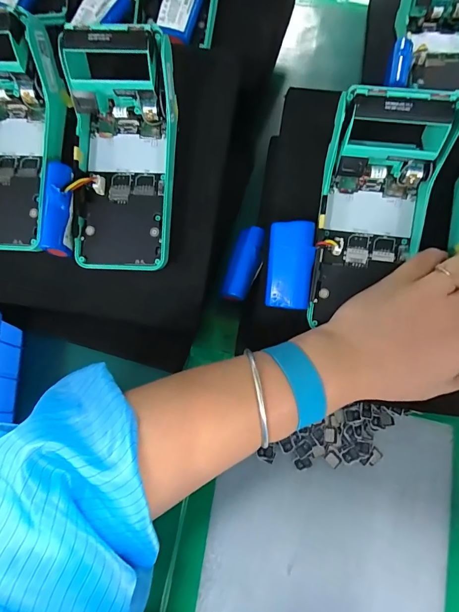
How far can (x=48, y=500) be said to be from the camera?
14.9cm

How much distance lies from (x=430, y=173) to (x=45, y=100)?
299 mm

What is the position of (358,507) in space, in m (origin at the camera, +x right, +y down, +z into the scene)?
(0.109, 0.170, 0.291)

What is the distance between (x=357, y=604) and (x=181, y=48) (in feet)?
1.663

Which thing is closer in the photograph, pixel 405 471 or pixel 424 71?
pixel 405 471

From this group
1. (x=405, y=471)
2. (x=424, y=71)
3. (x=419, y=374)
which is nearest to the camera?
(x=419, y=374)

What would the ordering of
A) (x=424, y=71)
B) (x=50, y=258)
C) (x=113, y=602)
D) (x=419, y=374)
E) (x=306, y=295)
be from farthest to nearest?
(x=424, y=71)
(x=50, y=258)
(x=306, y=295)
(x=419, y=374)
(x=113, y=602)

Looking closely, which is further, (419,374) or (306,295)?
(306,295)

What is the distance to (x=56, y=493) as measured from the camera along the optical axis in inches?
6.06

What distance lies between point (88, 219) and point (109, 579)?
0.242 metres

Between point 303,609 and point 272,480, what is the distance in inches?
3.71

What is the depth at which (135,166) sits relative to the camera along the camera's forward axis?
11.39 inches

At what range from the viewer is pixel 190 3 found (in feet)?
1.097

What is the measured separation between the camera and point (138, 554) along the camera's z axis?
0.174 meters

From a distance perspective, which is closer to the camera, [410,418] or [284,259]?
[284,259]

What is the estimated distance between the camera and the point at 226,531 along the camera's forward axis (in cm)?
28.8

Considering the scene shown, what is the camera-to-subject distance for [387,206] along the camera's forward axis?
27.0cm

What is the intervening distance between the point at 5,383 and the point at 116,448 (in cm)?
19.6

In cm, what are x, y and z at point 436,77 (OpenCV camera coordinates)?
(23.0, -25.3, 38.3)

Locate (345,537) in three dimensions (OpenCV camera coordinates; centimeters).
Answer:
(9.6, 19.1, 28.6)

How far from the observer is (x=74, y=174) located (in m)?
0.277

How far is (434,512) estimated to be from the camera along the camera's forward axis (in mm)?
287

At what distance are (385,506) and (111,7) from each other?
52.4 cm
